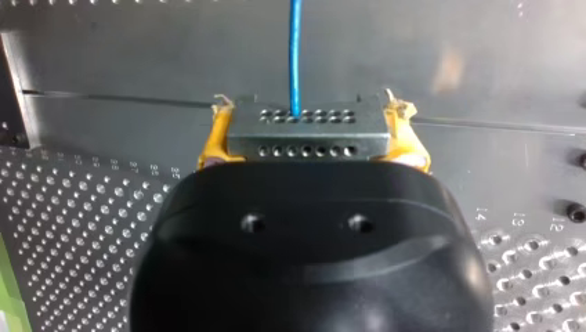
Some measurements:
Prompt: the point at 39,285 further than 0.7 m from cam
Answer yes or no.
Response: No.

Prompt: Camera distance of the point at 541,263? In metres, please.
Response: Somewhere near 0.246 m.

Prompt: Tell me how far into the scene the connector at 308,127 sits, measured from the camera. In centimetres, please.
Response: It's 12.2 cm away.

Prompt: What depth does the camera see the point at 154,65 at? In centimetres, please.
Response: The point at 154,65 sits about 29.7 cm away.

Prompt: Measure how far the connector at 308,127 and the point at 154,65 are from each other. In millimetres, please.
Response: 212 mm or so.

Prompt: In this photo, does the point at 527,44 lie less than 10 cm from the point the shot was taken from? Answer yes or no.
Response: No.

